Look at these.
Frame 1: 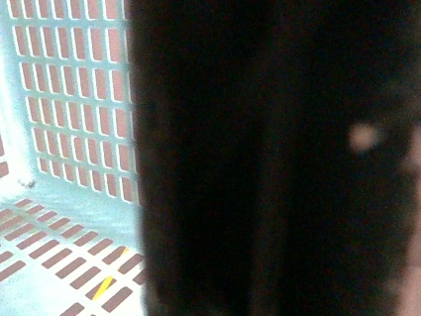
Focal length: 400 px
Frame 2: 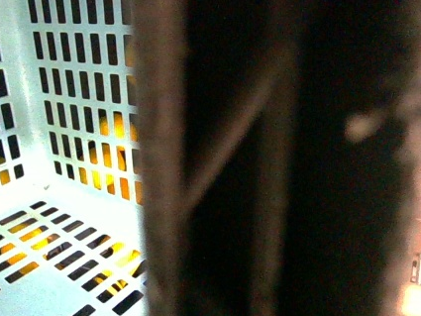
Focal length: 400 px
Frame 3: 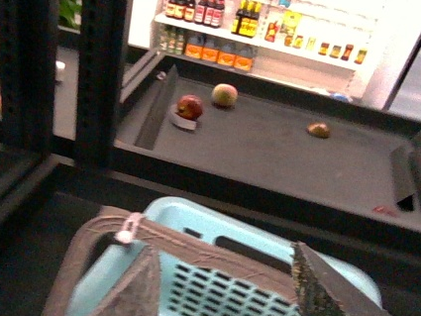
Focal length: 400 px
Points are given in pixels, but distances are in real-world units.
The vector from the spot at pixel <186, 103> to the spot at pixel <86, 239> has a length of 92.8 centimetres.
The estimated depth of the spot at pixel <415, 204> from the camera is 109.7 centimetres.
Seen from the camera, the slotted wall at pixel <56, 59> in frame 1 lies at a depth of 28.4 centimetres.
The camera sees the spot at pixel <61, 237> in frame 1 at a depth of 28.4 centimetres.
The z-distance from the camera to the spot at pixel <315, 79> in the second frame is 8.2 centimetres.
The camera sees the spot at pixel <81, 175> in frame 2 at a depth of 33.2 centimetres.
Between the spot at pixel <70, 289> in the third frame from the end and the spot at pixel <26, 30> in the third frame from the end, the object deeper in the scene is the spot at pixel <26, 30> in the third frame from the end.
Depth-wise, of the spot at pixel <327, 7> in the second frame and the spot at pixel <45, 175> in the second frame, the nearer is the spot at pixel <327, 7> in the second frame.
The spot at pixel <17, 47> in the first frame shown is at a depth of 29.3 centimetres.
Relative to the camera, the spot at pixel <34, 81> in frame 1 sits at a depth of 30.0 centimetres.
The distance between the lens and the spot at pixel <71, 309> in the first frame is 23.3 centimetres.
